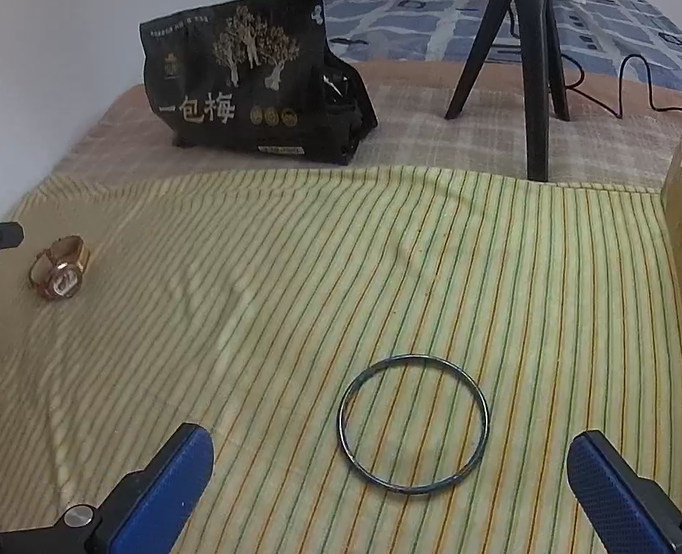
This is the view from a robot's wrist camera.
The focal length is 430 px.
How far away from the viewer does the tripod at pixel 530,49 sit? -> Around 25.3 cm.
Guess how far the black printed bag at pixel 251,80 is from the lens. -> Around 33.2 cm.
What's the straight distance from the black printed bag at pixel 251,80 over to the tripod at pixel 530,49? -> Around 22.3 cm.
